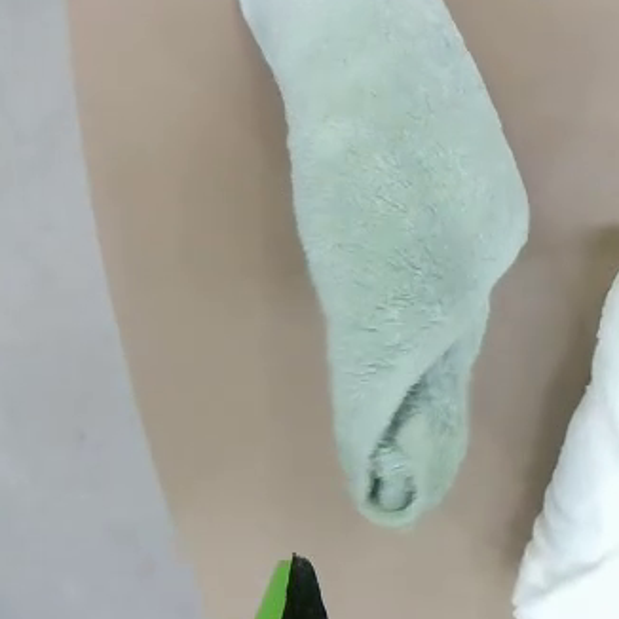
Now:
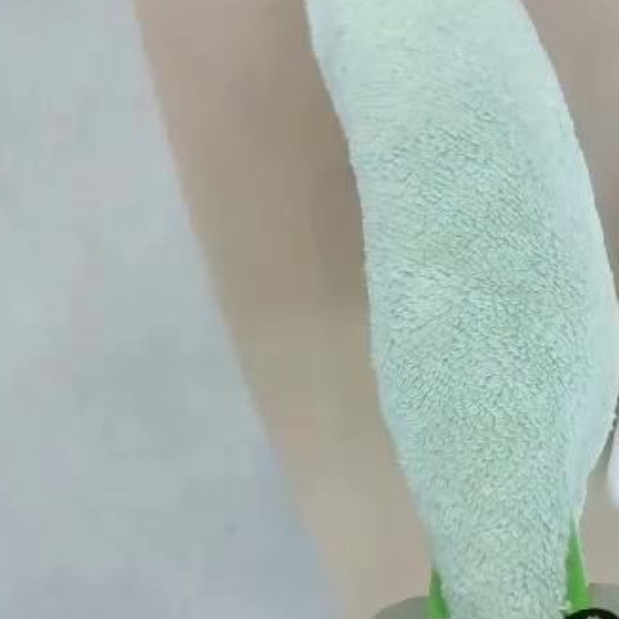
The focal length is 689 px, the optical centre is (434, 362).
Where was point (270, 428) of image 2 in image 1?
[170, 510]
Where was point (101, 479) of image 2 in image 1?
[23, 500]
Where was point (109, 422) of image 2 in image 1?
[34, 444]
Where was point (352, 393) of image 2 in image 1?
[254, 486]
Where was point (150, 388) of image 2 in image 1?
[78, 414]
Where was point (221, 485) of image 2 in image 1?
[142, 518]
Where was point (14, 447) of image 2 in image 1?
out of view
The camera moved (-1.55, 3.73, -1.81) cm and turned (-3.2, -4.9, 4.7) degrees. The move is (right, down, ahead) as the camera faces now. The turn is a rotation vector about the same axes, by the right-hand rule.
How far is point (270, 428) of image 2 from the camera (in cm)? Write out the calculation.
Same point in image 1: (170, 510)
Lens distortion: too large to triangulate
Estimated depth ≈ 42.6 cm
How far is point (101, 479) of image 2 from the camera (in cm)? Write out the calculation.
Same point in image 1: (23, 500)
Lens distortion: too large to triangulate
Estimated depth ≈ 158.9 cm
